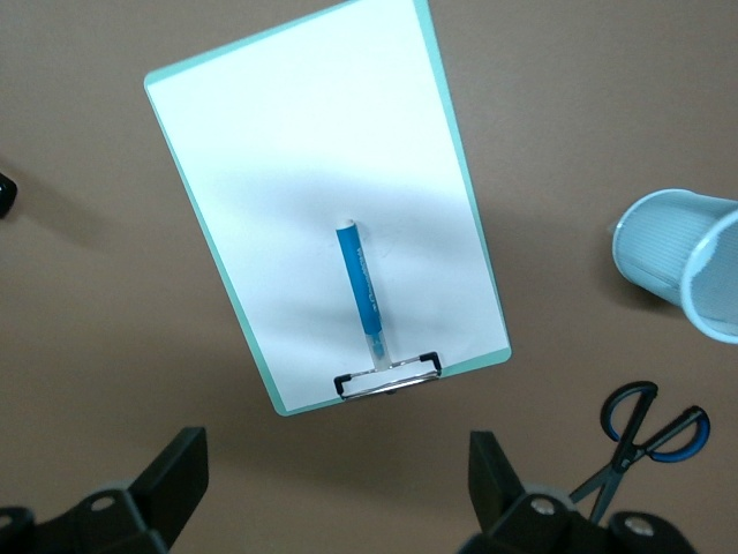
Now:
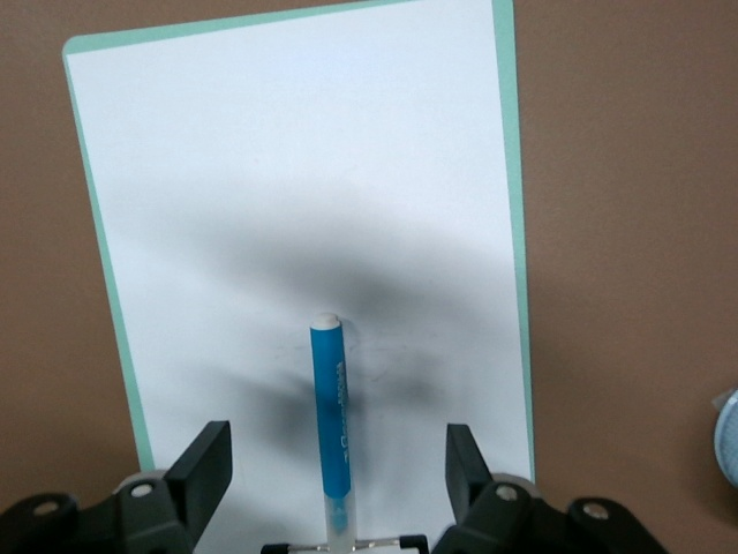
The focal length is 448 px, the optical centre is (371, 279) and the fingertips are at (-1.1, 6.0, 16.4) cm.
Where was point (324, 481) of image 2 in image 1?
[363, 325]
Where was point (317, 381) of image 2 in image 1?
[346, 261]
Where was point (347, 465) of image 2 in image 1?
[377, 313]
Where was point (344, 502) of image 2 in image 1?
[379, 336]
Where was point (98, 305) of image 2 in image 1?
[202, 250]
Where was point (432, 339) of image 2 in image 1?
[415, 223]
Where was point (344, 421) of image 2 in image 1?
[369, 285]
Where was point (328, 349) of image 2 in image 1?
[349, 240]
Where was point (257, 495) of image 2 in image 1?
[324, 347]
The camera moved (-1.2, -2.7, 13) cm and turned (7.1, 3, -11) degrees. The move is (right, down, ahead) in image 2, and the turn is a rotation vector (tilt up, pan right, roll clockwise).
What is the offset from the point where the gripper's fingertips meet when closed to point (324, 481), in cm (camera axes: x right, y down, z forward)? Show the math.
In image 1: (363, 325)
Lens distortion: small
Corrected for the turn = (363, 325) rotated by (-7.1, -3, 11) degrees = (325, 377)
Parallax in y = 377 - 481 = -104 px
Pixels from centre = 377 - 279 = 98 px
Depth = (focal length * move down - pixels from centre * move ahead) / parallax = (448 * (-2.7) - 98 * 13) / (-104) = (-1209.6 - 1274) / (-104) = -2483.6 / (-104) = 23.9 cm
Right of the camera = (x - centre x) * depth / focal length = (324 - 371) * 23.9 / 448 = -2.5 cm
Down from the camera = (y - centre y) * depth / focal length = (481 - 279) * 23.9 / 448 = 10.8 cm
From the fingertips = (right, down, depth) - fingertips = (-2.5, 10.8, 23.9) - (-1.1, 6.0, 16.4) = (-1.4, 4.8, 7.5) cm
Between the fingers? no
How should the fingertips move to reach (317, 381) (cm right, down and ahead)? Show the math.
In image 1: (346, 261)
Lens distortion: small
Corrected for the turn = (346, 261) rotated by (-7.1, -3, 11) degrees = (321, 310)
Parallax in y = 310 - 381 = -71 px
Pixels from centre = 310 - 279 = 31 px
Depth = (focal length * move down - pixels from centre * move ahead) / parallax = (448 * (-2.7) - 31 * 13) / (-71) = (-1209.6 - 403) / (-71) = -1612.6 / (-71) = 22.7 cm
Right of the camera = (x - centre x) * depth / focal length = (317 - 371) * 22.7 / 448 = -2.7 cm
Down from the camera = (y - centre y) * depth / focal length = (381 - 279) * 22.7 / 448 = 5.2 cm
From the fingertips = (right, down, depth) - fingertips = (-2.7, 5.2, 22.7) - (-1.1, 6.0, 16.4) = (-1.6, -0.8, 6.3) cm
Between the fingers? no
